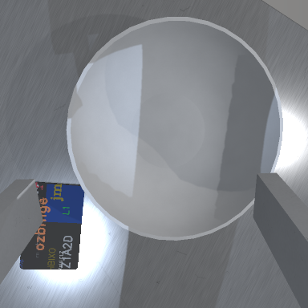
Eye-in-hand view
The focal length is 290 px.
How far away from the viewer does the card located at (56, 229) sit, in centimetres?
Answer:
27.9 centimetres
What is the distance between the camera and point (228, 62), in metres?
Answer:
0.257 metres
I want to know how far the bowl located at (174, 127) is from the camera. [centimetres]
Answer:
28.3 centimetres
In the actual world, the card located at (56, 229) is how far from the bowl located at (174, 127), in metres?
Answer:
0.150 metres
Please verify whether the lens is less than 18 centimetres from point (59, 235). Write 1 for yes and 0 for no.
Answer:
0
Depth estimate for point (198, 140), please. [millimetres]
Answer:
289 millimetres
